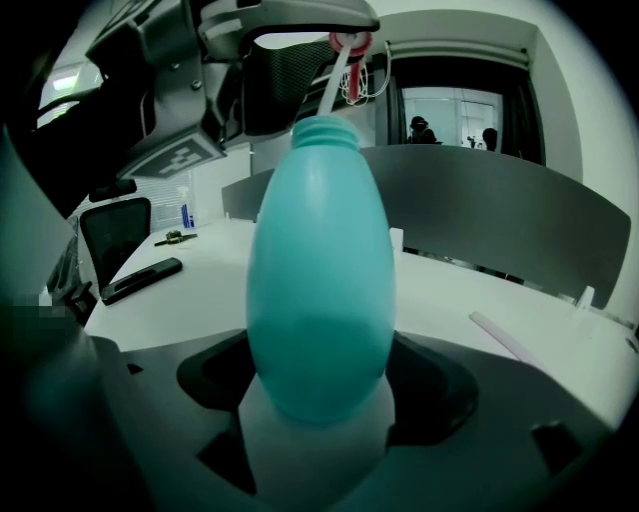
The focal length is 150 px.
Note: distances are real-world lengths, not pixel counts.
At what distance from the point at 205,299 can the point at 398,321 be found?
0.782 feet

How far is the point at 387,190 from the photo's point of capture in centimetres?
32.1

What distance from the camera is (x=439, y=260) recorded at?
30.0 centimetres

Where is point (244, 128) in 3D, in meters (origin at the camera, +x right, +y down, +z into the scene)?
(-0.053, -0.091, 0.080)

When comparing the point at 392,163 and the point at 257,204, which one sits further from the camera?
the point at 257,204

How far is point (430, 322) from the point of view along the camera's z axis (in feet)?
0.449

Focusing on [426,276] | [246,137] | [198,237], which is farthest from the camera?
[198,237]

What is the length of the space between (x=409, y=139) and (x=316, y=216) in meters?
1.042

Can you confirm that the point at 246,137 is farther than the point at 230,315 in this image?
No

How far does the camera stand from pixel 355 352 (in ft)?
0.165

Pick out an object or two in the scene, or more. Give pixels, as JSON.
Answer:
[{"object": "dip tube", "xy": [330, 88]}]

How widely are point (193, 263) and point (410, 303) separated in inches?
15.94

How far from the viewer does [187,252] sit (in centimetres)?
33.5

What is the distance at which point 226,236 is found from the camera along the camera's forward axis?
1.637 feet

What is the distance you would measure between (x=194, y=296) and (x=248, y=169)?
1667 millimetres

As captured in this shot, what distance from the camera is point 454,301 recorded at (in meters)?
0.164

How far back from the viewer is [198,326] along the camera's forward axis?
0.414ft

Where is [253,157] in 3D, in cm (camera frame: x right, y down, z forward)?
(-71.8, -108.3, 137.2)
